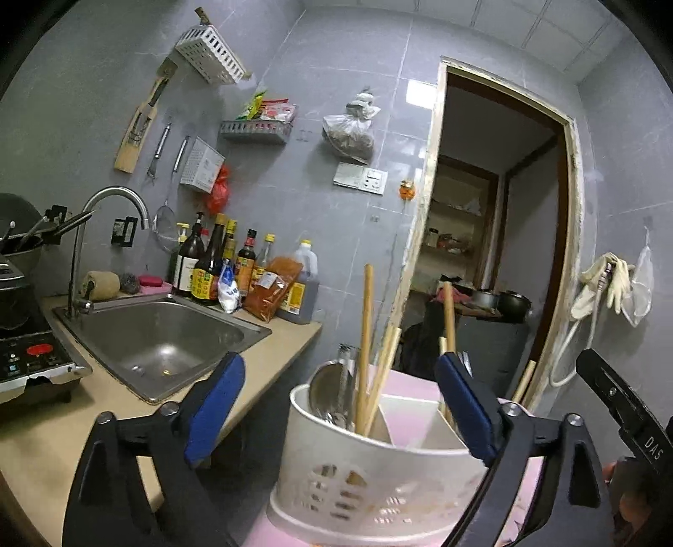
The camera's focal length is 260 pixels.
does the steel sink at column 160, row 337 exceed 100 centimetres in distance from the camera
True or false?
false

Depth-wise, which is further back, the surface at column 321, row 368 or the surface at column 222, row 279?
the surface at column 222, row 279

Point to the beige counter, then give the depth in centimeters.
column 286, row 337, 63.0 centimetres

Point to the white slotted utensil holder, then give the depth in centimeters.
column 379, row 476, 12.3 centimetres

